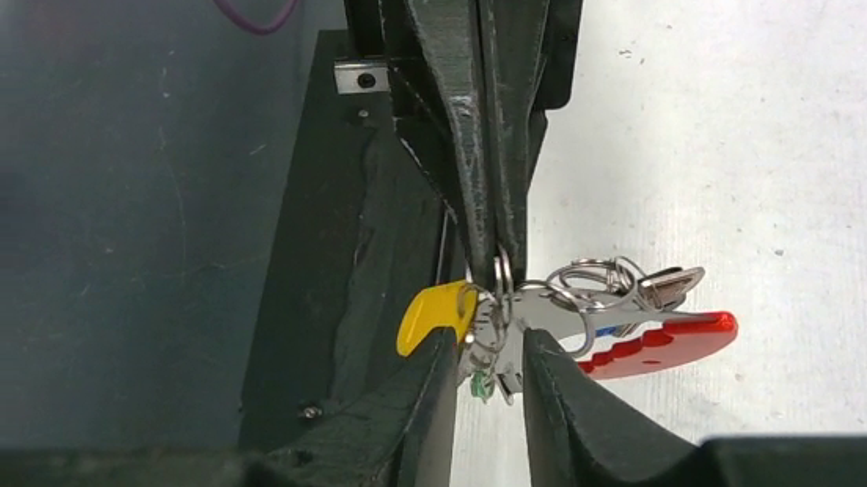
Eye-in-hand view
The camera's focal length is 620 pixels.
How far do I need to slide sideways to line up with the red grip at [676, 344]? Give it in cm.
5.3 cm to the right, more or less.
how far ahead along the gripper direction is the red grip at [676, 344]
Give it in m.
0.013 m more.
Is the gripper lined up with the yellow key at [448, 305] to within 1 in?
yes
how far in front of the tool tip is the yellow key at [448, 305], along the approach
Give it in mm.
About 15 mm.
